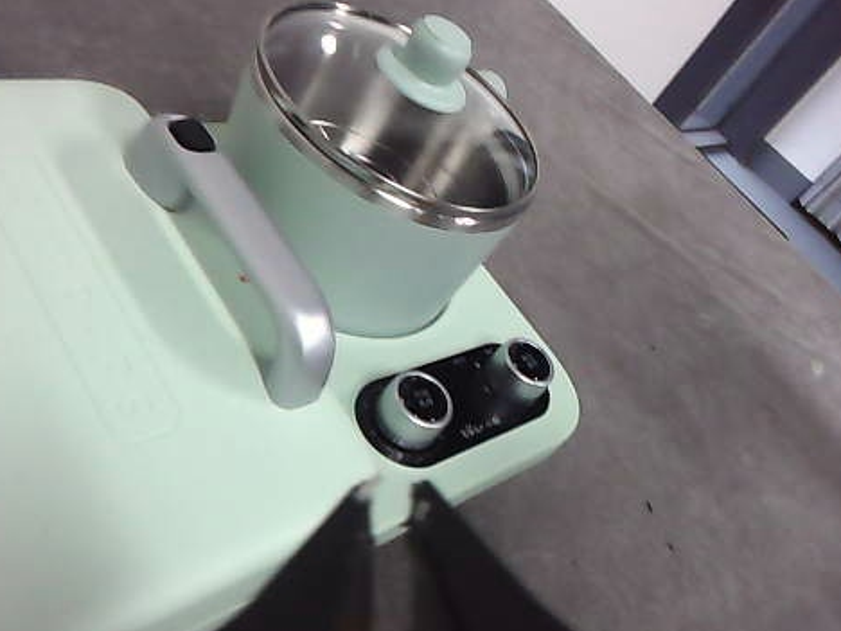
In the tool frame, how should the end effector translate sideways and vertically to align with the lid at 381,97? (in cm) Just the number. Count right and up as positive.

(-0.6, 3.1)

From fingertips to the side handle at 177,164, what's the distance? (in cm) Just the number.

24.6

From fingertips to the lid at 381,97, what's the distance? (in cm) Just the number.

29.9

